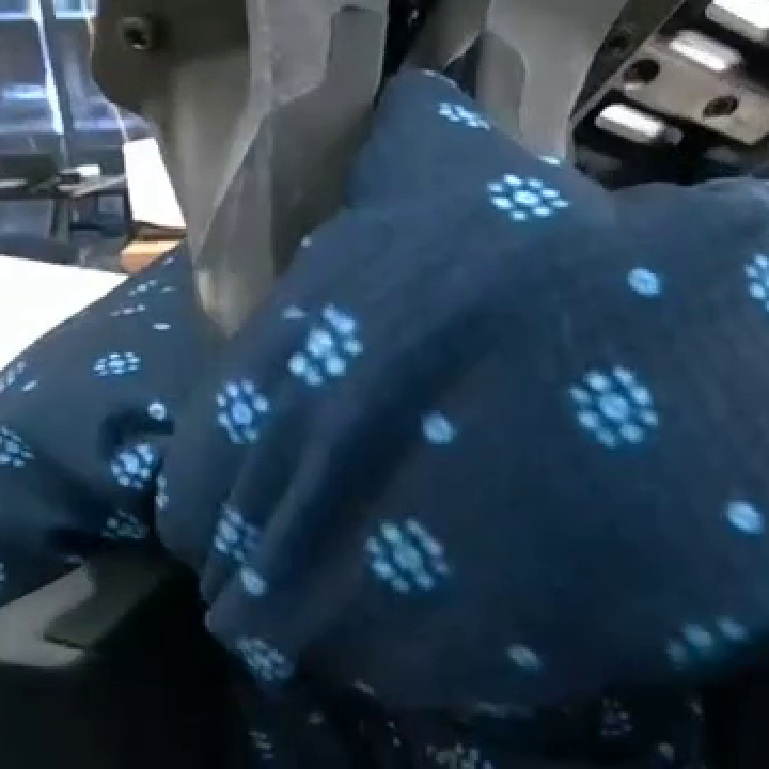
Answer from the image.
The planar move that aligns the end effector with the bunched cloth at [537, 428] is 0.5 cm to the right and 3.1 cm up.
